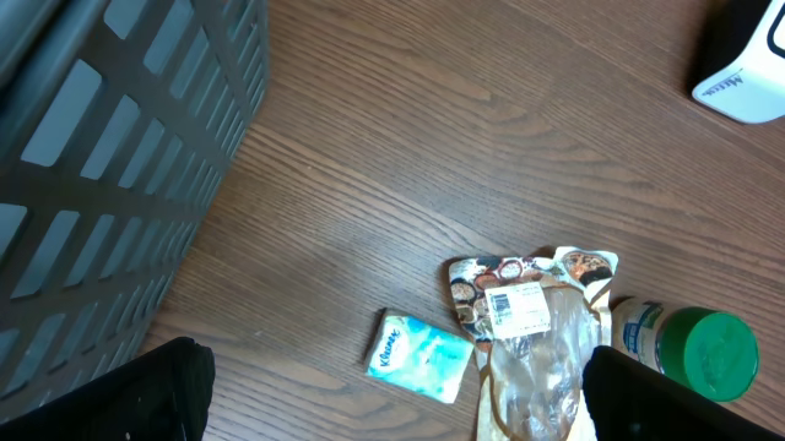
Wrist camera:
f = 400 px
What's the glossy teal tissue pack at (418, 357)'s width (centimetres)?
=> 5.2 centimetres
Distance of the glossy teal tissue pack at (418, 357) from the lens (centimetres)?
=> 30.9 centimetres
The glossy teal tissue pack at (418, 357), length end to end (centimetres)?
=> 7.5 centimetres
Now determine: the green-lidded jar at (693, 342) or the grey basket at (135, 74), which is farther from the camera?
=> the green-lidded jar
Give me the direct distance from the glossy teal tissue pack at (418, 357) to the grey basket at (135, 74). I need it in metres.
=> 0.260 metres
